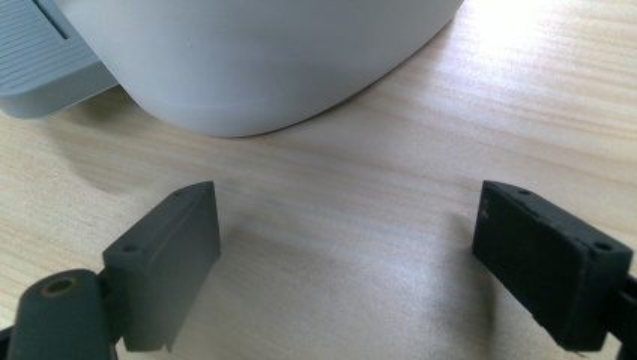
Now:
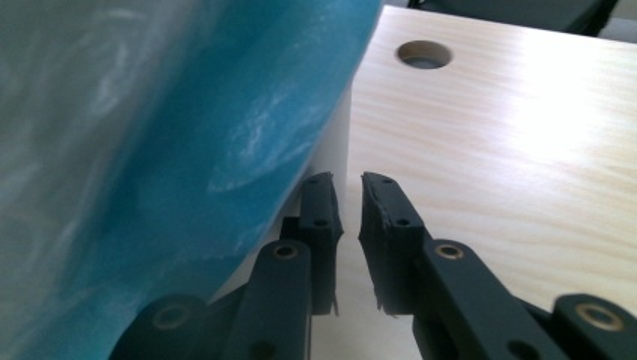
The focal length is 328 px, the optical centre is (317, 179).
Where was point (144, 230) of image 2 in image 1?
out of view
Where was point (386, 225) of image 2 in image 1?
on the gripper
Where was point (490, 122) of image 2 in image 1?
out of view
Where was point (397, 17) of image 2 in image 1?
out of view
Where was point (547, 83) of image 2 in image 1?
out of view
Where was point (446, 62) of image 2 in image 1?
out of view
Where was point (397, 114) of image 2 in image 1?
out of view
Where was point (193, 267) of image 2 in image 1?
out of view
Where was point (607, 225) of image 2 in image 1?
out of view
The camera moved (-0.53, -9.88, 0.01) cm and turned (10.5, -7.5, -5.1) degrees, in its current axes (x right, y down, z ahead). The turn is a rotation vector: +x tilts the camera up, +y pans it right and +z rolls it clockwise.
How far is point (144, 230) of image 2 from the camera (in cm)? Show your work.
Same point in image 1: out of view, so can't triangulate
Depth by eye ≈ 8.8 cm
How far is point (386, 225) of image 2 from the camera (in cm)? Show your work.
Same point in image 1: it moves with the camera, so can't triangulate
Depth by eye ≈ 7.9 cm
